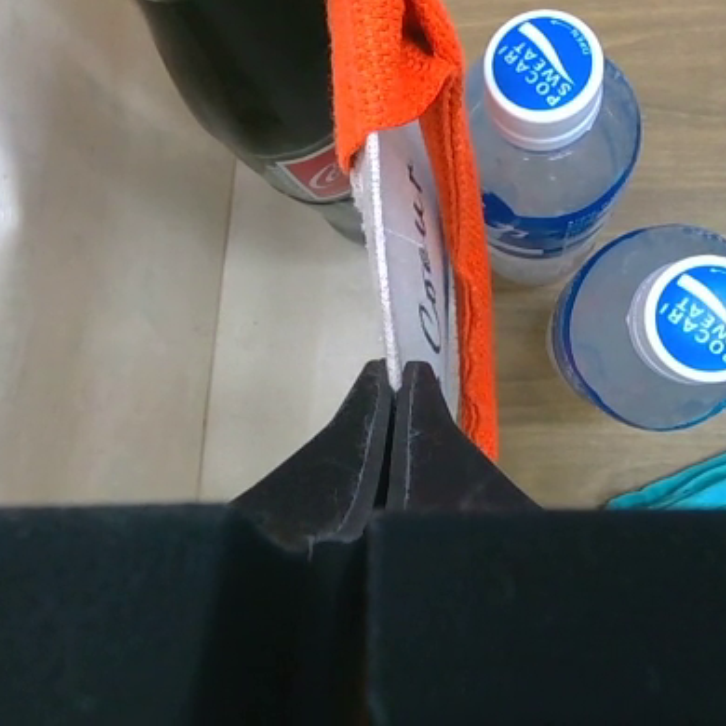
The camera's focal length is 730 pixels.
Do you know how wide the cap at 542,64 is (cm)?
about 2.8cm

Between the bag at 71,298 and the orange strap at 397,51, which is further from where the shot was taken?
the bag

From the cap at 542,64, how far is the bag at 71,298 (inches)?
about 7.9in

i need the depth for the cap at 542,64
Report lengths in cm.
about 17.9cm

